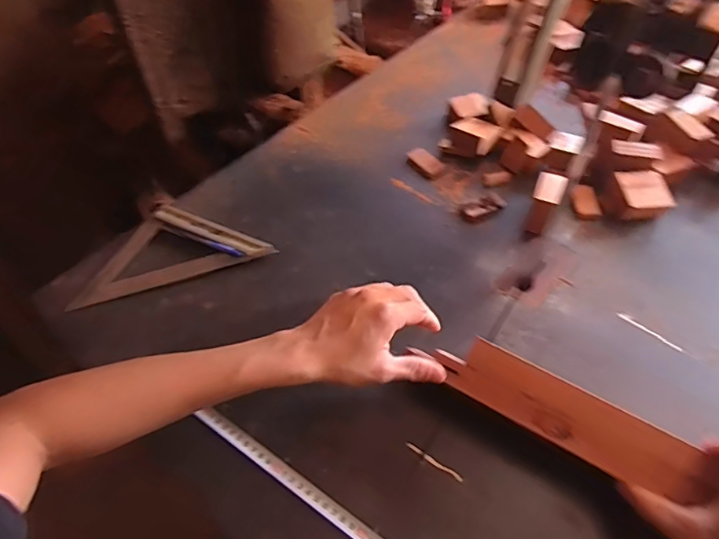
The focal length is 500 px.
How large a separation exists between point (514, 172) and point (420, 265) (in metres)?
0.224

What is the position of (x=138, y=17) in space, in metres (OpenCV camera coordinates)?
(-0.339, -0.386, 0.756)

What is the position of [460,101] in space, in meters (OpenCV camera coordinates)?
(0.157, -0.261, 0.789)

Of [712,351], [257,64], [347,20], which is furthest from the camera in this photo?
[347,20]

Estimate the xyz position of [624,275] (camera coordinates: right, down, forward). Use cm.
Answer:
(31.9, 0.7, 62.3)

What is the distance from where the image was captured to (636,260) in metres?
0.640

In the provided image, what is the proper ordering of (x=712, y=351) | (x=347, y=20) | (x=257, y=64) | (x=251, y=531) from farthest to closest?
1. (x=347, y=20)
2. (x=257, y=64)
3. (x=712, y=351)
4. (x=251, y=531)

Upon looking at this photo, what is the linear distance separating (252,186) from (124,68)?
0.579 m

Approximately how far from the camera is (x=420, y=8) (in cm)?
178.3

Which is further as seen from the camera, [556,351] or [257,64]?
[257,64]

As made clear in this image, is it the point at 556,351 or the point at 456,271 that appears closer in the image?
the point at 556,351

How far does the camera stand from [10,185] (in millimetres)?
1194

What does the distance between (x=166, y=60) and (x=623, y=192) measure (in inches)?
28.89

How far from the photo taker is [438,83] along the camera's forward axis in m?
0.873

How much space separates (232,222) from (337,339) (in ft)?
0.990

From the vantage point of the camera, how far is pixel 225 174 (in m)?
0.733

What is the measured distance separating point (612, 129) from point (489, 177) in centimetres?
17.1

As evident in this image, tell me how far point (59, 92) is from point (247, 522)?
46.94 inches

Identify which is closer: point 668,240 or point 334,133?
point 668,240

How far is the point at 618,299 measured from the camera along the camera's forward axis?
1.975 feet

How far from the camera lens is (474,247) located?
0.644m

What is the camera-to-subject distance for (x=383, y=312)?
0.454m

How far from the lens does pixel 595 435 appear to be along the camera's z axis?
45.2 centimetres
